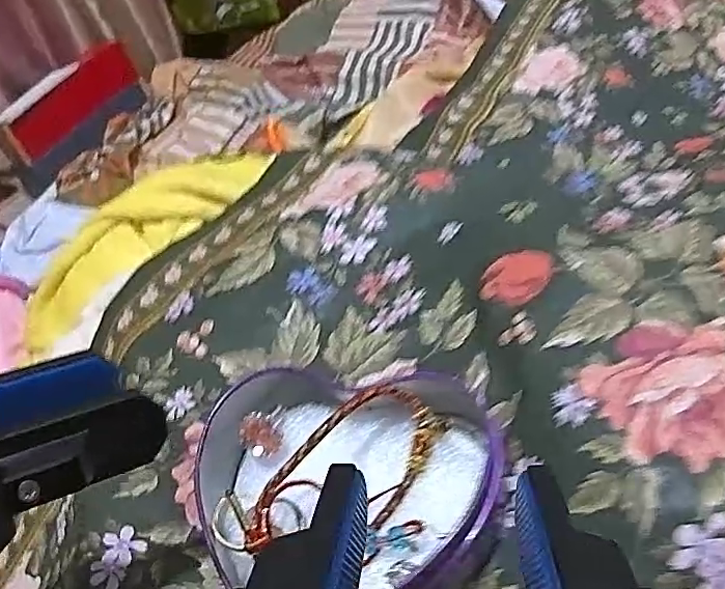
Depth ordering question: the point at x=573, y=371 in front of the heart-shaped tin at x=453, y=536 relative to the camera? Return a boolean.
False
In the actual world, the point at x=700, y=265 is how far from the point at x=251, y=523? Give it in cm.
About 18.5 cm
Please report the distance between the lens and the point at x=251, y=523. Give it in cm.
About 18.8 cm
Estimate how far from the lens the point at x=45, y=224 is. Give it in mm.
About 746 mm
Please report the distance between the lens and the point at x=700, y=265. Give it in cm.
About 22.0 cm
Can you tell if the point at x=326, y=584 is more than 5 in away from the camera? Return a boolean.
False
